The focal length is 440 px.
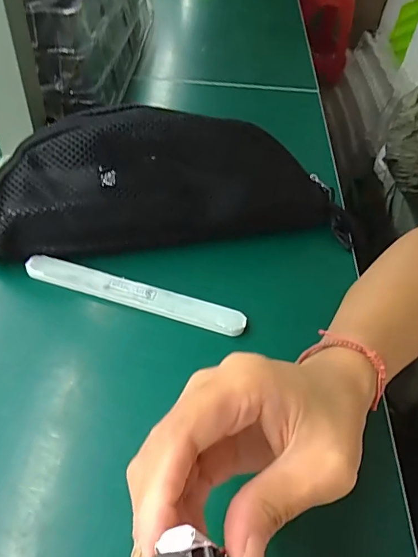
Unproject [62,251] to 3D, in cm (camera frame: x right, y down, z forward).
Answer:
(-11.6, -2.1, 34.4)

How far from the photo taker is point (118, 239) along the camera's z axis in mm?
346

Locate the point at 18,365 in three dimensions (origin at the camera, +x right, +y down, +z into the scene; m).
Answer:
(-0.127, 0.058, 0.280)

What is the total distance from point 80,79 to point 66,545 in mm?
434

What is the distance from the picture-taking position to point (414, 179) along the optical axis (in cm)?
108.8

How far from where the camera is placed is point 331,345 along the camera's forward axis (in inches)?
9.57

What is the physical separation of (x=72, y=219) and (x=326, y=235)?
216 mm

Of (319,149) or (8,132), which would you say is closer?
(8,132)

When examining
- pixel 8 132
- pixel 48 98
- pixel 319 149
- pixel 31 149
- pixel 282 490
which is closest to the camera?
pixel 282 490

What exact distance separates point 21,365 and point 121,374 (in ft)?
0.221

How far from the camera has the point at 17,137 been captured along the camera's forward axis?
42.3cm

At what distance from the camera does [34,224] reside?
0.322 metres

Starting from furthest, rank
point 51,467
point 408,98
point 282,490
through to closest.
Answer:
1. point 408,98
2. point 51,467
3. point 282,490

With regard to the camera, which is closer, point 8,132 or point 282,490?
point 282,490

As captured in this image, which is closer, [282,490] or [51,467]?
[282,490]

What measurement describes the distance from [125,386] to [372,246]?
130.5cm

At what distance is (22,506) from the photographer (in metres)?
0.220

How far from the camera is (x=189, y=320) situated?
316 mm

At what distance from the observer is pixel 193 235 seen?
36.4 cm

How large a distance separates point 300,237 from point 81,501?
0.272 metres

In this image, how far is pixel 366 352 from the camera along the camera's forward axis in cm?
23.3

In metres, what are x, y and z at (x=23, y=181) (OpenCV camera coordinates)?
(-0.135, -0.070, 0.315)

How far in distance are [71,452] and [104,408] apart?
33 millimetres
